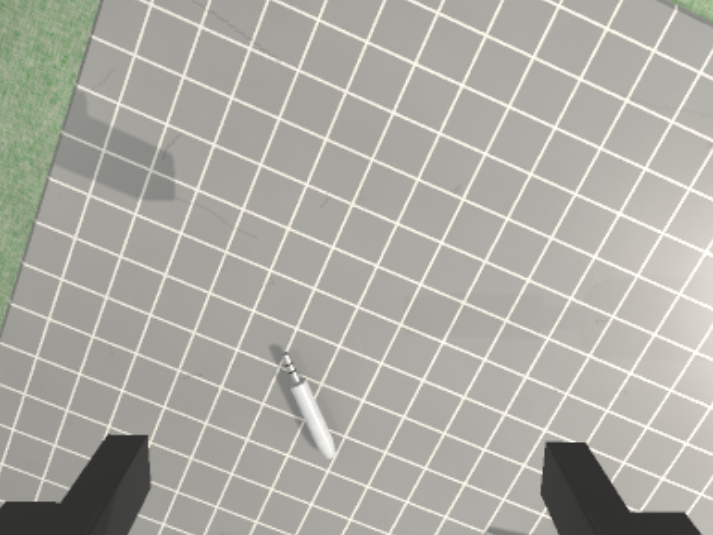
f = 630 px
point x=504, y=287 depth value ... 253 millimeters
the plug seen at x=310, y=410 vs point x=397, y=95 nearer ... Point x=397, y=95
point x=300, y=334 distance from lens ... 262 millimeters
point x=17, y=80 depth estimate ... 1090 millimeters
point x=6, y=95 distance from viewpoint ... 1099 millimeters
